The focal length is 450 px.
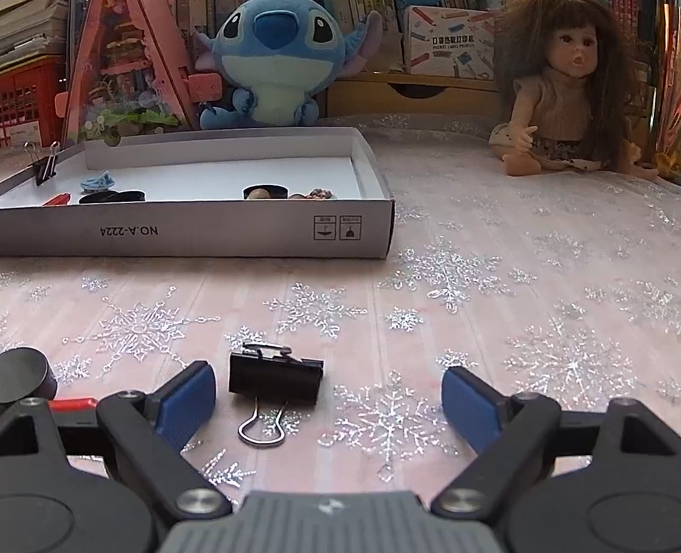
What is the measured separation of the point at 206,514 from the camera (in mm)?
54

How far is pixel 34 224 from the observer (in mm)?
231

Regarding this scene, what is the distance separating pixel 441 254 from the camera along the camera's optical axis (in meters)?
0.264

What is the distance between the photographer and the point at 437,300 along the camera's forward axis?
0.726 ft

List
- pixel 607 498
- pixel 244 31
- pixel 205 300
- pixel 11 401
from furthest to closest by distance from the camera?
pixel 244 31
pixel 205 300
pixel 11 401
pixel 607 498

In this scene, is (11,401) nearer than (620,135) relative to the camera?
Yes

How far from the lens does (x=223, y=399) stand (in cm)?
15.6

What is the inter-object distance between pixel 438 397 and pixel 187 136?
14.94 inches

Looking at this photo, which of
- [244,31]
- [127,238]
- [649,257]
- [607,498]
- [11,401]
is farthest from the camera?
[244,31]

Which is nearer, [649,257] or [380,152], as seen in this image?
[649,257]

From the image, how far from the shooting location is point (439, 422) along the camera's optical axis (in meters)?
0.151

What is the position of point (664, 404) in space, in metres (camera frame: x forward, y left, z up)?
(0.147, -0.135, -0.055)

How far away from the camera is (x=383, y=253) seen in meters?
0.256

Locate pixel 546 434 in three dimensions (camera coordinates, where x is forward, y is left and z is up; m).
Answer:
(0.077, -0.040, -0.031)

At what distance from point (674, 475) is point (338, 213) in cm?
20.8

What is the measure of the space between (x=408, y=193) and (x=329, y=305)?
17.4 centimetres

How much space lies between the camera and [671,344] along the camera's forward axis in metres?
0.181

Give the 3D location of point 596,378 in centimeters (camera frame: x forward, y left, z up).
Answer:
(16.6, -10.9, -4.4)

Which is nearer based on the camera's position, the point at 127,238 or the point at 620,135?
the point at 127,238

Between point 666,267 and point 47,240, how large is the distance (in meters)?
0.410

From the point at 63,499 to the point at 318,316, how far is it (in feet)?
0.527

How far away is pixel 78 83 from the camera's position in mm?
424

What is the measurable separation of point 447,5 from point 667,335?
1.768 ft
